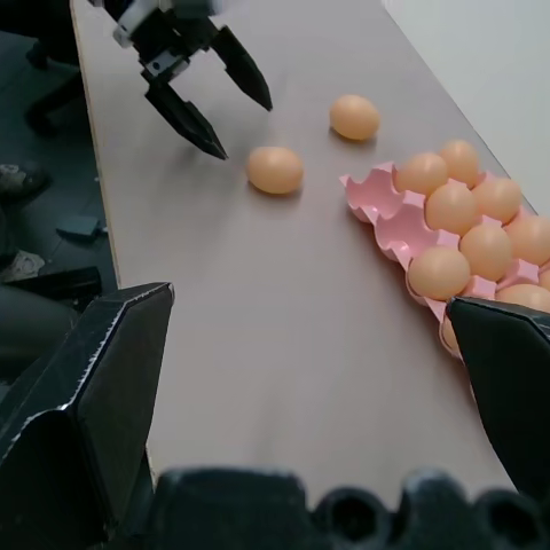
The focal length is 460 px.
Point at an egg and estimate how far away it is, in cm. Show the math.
Position in the image: (353, 115)
Endpoints: (330, 118), (379, 118)
Size in the image = 379 − 330 = 49 px
True size ≈ 4.6 cm
Depth = focal length × true size / size in the image = 460 × 4.6 / 49 = 43.2 cm
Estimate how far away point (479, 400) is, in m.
0.09
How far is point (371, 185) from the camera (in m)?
0.39
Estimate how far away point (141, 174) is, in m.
0.38
